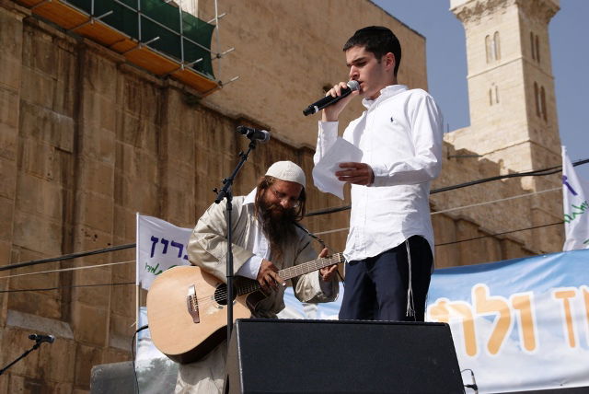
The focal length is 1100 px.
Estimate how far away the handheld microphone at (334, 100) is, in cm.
428.4
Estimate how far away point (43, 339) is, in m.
6.285
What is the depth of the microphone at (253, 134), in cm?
459.1
